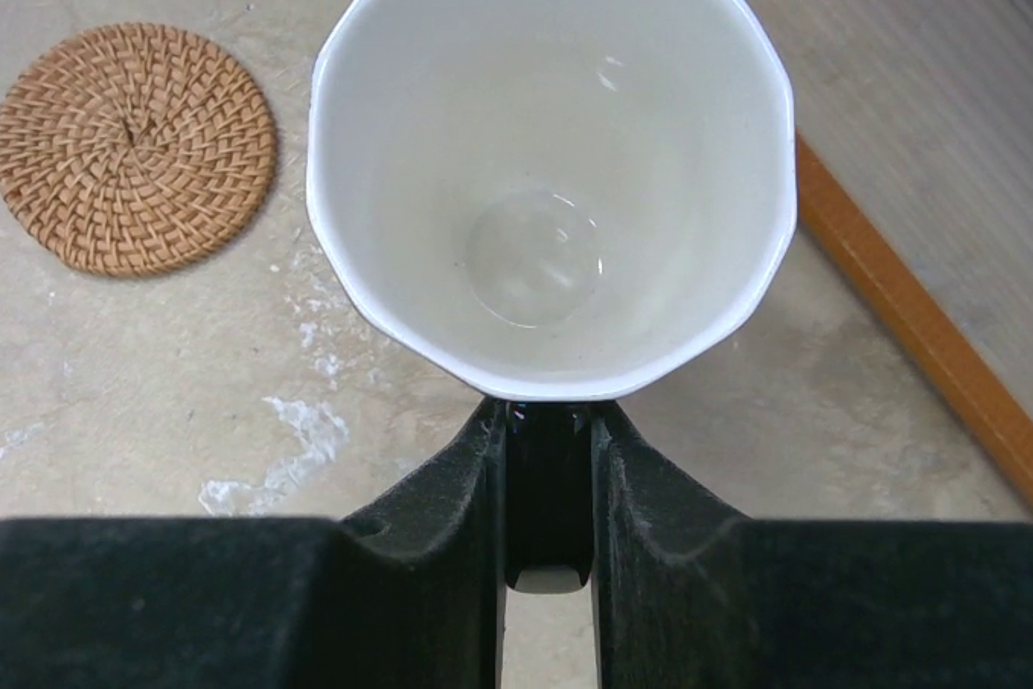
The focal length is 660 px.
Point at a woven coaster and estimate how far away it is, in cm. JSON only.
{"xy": [133, 131], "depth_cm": 24.4}
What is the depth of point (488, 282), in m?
0.16
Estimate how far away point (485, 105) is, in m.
0.14
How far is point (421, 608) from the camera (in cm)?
5.1
